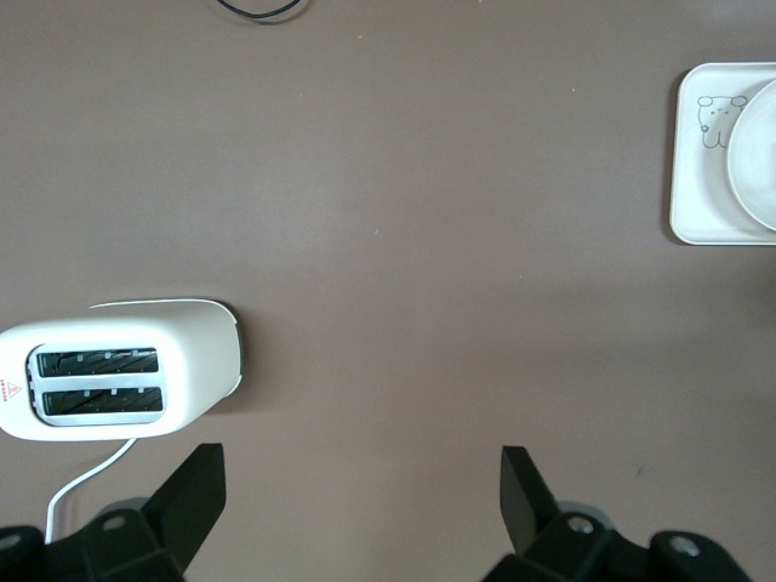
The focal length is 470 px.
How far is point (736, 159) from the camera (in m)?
0.58
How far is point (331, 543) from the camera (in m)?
0.65
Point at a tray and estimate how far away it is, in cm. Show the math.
Pixel: (715, 91)
Endpoints: (723, 63), (723, 244)
Apparent size = 244 - 63 = 181 px
Actual size ≈ 22.1 cm
Distance = focal length × actual size / apparent size = 470 × 22.1 / 181 = 57.4 cm
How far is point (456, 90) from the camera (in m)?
0.59
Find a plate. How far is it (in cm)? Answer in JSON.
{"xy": [753, 136], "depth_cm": 58.0}
